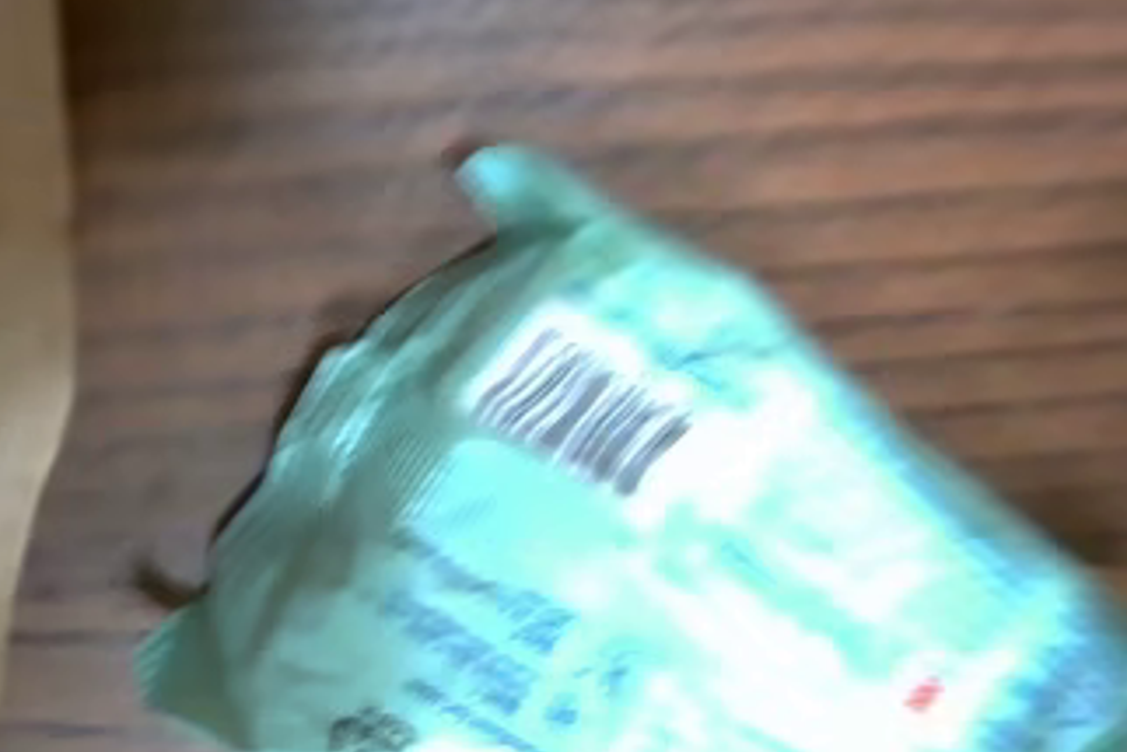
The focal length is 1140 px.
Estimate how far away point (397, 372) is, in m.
0.124
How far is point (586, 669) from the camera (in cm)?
13.2
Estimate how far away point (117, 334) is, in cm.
12.3
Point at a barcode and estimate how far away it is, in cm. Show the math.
Pixel: (561, 403)
Edges: (506, 367), (652, 463)
Apparent size = √((652 - 506)² + (463 - 367)²) = 175 px
True size ≈ 2.0 cm
Distance from the camera = focal length × true size / apparent size = 1140 × 2.0 / 175 = 13.0 cm
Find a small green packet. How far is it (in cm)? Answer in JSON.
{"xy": [624, 617], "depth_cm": 13.1}
